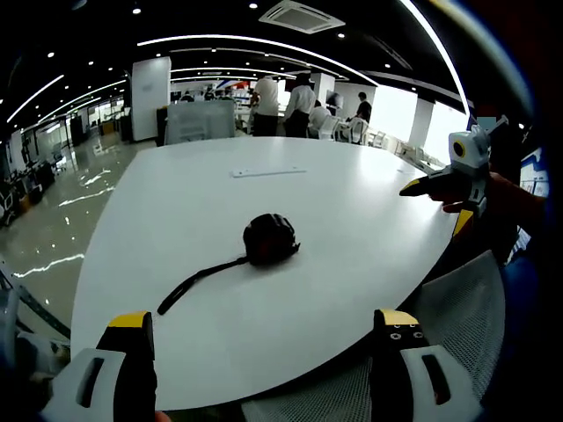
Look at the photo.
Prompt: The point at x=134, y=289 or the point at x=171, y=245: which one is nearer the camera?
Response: the point at x=134, y=289

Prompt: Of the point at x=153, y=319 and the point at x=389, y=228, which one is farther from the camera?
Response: the point at x=389, y=228

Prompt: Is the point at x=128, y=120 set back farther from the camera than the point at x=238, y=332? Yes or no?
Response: yes

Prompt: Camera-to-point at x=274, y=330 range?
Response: 0.236 m

